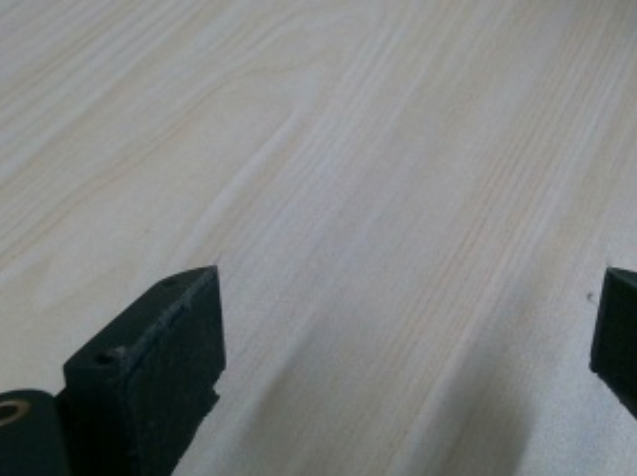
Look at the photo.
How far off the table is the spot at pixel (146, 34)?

Around 0.000 m.

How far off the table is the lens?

Around 0.124 m.

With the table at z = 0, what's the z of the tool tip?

Around 0.018 m.

